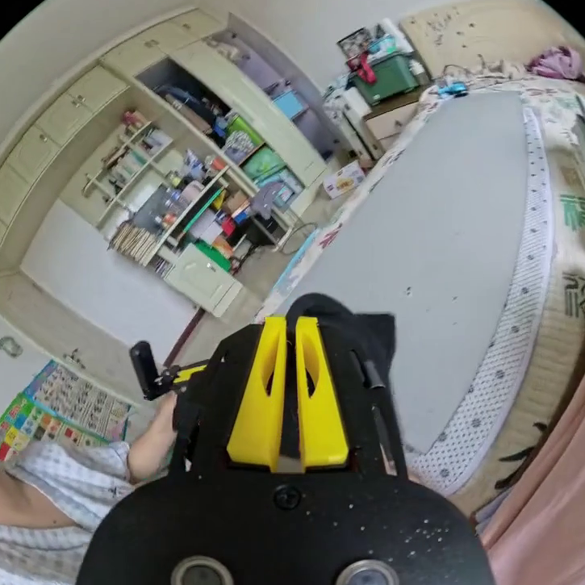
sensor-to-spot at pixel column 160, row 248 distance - 1.81 meters
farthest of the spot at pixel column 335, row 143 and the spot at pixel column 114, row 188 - the spot at pixel column 335, row 143
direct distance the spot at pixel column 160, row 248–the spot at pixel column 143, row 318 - 0.96 meters
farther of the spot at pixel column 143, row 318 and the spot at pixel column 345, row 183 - the spot at pixel column 143, row 318
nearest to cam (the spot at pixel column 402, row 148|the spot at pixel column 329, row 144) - the spot at pixel column 402, row 148
